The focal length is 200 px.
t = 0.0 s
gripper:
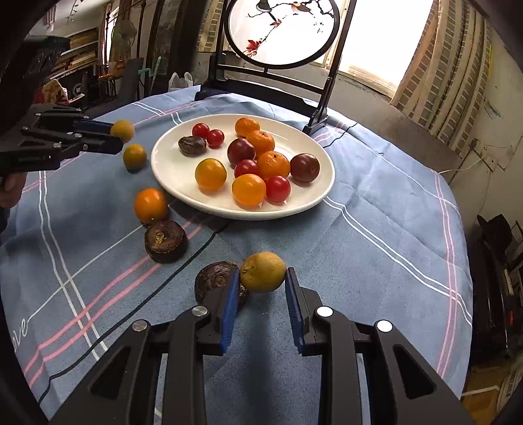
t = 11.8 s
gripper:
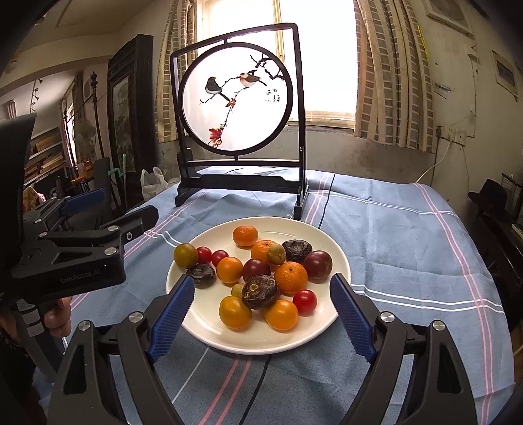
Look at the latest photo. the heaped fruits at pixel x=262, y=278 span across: 4.3 centimeters
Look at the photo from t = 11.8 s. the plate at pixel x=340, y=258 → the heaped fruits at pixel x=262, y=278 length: 12.1 centimeters
